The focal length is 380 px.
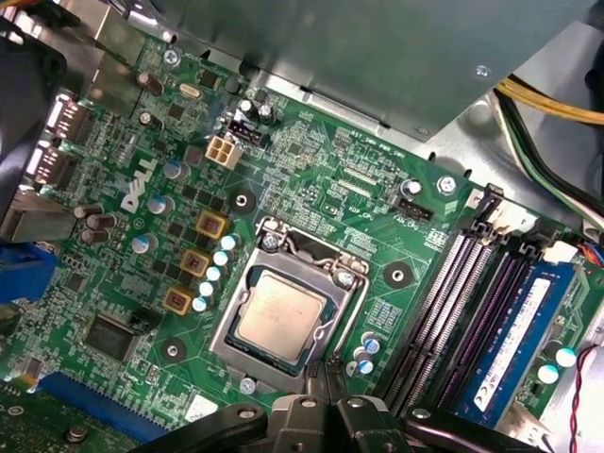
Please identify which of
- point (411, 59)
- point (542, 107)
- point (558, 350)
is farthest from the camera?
point (558, 350)

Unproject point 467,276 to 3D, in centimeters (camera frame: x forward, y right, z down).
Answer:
(15.5, 6.9, 1.8)

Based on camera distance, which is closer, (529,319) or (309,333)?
(529,319)

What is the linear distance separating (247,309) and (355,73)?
10.3 centimetres

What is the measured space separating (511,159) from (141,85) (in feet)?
0.539

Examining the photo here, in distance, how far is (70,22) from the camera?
137 mm

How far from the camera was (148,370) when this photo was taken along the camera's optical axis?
0.171 m

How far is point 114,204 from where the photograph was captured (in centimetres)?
17.0

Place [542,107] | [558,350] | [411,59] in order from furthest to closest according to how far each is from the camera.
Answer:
[558,350]
[542,107]
[411,59]

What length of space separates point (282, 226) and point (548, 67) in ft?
0.451

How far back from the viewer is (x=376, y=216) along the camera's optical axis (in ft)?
0.529

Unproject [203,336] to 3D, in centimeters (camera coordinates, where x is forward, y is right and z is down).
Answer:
(16.8, -4.4, 4.7)

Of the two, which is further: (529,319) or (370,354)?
(370,354)

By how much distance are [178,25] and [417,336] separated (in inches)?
6.74

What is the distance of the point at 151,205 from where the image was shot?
159 millimetres

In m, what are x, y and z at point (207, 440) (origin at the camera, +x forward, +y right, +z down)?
(0.086, -0.022, 0.048)

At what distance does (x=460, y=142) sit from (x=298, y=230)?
83 millimetres

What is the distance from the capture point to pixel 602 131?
0.162 metres

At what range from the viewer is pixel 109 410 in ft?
0.546

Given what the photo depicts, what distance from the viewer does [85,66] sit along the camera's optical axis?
0.138 m

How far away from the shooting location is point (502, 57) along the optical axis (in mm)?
83

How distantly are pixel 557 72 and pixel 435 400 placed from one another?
0.153m

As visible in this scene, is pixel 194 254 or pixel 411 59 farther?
pixel 194 254
